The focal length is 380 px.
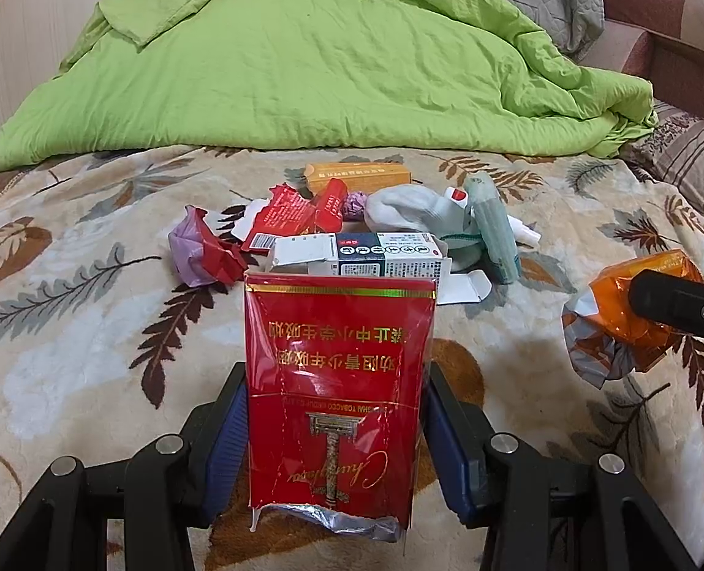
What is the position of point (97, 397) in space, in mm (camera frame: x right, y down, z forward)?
(-134, 61, 160)

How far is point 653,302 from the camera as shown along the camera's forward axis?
113 millimetres

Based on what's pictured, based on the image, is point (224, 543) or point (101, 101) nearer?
point (224, 543)

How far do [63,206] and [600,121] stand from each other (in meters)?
0.858

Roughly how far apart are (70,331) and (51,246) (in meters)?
0.143

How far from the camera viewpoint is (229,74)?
1.490ft

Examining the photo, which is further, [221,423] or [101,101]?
[101,101]

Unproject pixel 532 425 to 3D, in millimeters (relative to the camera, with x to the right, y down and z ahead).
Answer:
(92, 71, 167)

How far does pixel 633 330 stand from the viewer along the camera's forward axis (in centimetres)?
12.5

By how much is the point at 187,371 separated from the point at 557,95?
0.715 m

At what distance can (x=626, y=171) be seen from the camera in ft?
1.687

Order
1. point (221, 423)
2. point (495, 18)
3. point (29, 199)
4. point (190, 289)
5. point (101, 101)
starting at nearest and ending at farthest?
point (221, 423) → point (190, 289) → point (29, 199) → point (101, 101) → point (495, 18)

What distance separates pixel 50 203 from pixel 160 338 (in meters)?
0.304

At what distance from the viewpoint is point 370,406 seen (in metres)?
0.096

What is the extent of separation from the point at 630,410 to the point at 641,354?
0.065 m

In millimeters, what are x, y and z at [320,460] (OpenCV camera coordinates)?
(-8, 49, 97)

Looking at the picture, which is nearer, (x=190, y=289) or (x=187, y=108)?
(x=190, y=289)

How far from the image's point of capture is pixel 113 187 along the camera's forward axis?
36.0cm

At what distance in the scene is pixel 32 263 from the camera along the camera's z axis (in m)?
0.251

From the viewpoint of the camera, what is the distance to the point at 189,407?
0.547 feet

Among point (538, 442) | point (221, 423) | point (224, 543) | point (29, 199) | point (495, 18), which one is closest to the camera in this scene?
point (221, 423)

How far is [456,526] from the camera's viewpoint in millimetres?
128

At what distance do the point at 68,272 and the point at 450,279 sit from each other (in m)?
0.303
